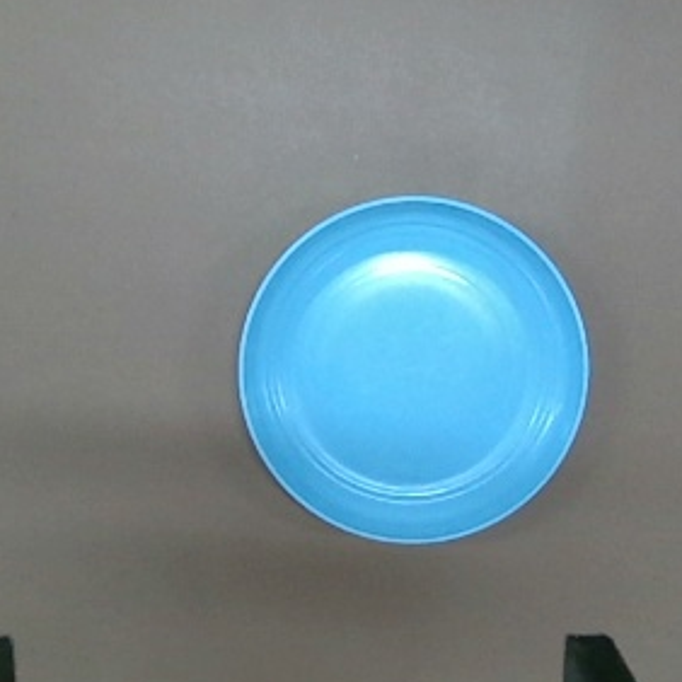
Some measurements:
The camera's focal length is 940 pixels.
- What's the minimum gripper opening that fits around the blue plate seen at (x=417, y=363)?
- Approximately 19.6 centimeters.
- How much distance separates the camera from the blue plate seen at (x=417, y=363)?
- I'd say 54.7 centimeters.
